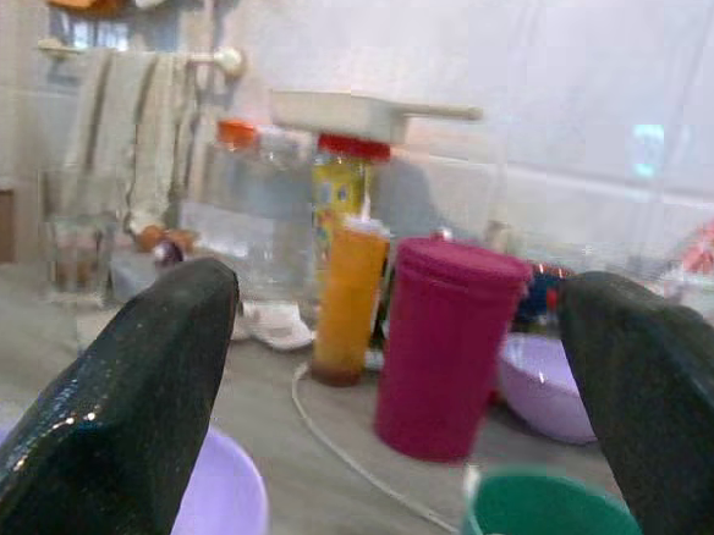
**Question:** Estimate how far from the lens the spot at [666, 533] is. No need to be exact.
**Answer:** ~3 inches

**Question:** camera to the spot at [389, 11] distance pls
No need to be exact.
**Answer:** ~30 inches

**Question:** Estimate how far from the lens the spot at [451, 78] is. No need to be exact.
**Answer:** ~28 inches

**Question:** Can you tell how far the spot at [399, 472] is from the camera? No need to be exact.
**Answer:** ~14 inches

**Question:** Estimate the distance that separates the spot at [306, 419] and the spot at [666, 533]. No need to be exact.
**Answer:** ~14 inches

